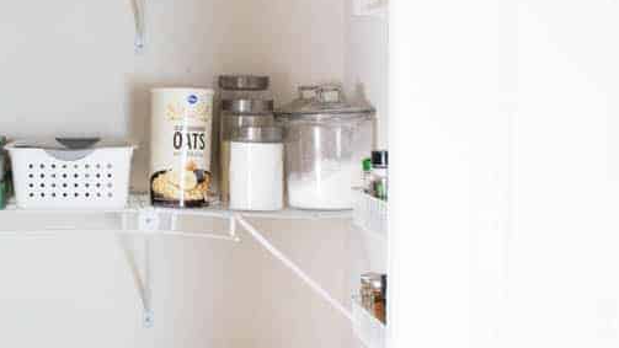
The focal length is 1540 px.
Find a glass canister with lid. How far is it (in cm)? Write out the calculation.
Position in the image: (325, 146)
Endpoints: (319, 209), (331, 85)
Apparent size = √((331 − 319)² + (209 − 85)²) = 125 px
True size ≈ 24.2 cm
Depth = focal length × true size ÷ apparent size = 1540 × 24.2 ÷ 125 = 298.1 cm
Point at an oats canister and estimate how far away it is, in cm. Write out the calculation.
Position in the image: (181, 146)
Endpoints: (180, 207), (182, 87)
Apparent size = √((182 − 180)² + (207 − 87)²) = 120 px
True size ≈ 23.5 cm
Depth = focal length × true size ÷ apparent size = 1540 × 23.5 ÷ 120 = 301.6 cm
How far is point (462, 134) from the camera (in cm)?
214.9
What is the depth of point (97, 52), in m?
3.245
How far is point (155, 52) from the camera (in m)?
3.249
